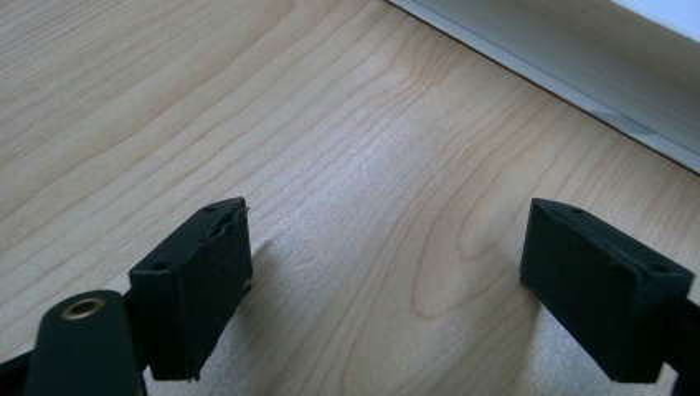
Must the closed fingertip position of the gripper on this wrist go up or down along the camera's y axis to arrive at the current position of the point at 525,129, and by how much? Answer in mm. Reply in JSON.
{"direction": "up", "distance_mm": 31}

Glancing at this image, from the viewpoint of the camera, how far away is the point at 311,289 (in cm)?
9.8

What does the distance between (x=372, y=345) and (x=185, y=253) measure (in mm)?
53

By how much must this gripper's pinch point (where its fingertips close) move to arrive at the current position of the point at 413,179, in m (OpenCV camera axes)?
(0.010, -0.014, 0.001)

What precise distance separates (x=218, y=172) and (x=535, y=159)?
0.104 m

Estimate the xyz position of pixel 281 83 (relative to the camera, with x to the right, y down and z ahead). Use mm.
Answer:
(-26, -43, 133)

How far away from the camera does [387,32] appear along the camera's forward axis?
14.6 cm

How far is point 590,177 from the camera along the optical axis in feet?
0.376

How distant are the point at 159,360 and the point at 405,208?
7.3cm

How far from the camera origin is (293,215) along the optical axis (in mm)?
109

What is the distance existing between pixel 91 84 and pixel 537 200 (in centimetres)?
15.6

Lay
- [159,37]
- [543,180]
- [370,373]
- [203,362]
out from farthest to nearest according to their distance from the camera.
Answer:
[159,37]
[543,180]
[370,373]
[203,362]

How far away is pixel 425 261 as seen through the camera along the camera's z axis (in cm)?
10.2

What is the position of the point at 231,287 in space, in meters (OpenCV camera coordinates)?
(-0.026, 0.019, 0.077)

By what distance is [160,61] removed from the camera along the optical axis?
0.139 m

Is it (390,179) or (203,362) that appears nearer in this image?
(203,362)

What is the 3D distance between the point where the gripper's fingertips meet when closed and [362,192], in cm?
1.1

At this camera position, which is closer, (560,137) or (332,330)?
(332,330)

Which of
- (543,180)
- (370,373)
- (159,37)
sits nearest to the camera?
(370,373)

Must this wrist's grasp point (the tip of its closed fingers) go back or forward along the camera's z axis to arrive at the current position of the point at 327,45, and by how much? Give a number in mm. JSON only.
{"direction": "forward", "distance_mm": 29}

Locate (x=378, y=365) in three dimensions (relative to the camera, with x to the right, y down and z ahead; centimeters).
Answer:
(0.7, 4.2, 9.0)

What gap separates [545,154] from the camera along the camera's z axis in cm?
11.8

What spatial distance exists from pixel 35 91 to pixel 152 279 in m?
0.124

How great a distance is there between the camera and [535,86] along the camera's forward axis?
0.435 feet

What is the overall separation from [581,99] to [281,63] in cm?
11.1

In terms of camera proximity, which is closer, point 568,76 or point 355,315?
point 355,315

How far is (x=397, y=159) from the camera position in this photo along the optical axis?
0.118 m
